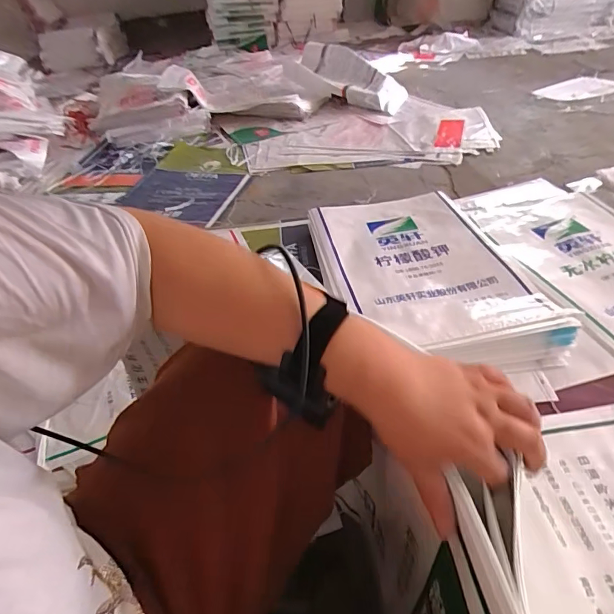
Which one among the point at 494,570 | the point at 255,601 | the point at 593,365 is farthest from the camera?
the point at 593,365

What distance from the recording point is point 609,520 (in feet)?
2.51

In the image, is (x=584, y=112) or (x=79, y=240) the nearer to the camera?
(x=79, y=240)

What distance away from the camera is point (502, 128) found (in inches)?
91.24

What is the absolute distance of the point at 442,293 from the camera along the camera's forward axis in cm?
122.0

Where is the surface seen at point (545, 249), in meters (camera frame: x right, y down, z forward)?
(0.760, -0.182, 1.390)

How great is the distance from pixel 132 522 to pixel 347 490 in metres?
0.54

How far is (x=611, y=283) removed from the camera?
4.054 ft

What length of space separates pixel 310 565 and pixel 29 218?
0.73m

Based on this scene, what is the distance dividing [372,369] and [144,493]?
9.08 inches

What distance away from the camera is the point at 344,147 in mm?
2288

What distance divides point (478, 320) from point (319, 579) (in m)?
0.69

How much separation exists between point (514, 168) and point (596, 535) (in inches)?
63.81

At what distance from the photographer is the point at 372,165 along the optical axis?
2116 millimetres

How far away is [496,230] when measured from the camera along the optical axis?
4.931ft

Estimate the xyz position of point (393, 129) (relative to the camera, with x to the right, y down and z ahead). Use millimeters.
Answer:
(471, -970, 2383)

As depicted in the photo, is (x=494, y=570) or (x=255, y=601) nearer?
(x=494, y=570)

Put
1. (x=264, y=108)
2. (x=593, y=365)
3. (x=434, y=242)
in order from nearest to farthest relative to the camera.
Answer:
(x=593, y=365) → (x=434, y=242) → (x=264, y=108)

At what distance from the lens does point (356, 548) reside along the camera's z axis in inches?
30.68

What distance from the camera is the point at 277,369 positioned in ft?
1.23

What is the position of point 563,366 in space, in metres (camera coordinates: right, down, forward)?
(0.604, 0.139, 1.028)

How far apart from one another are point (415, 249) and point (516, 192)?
24.17 inches

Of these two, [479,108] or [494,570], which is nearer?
[494,570]
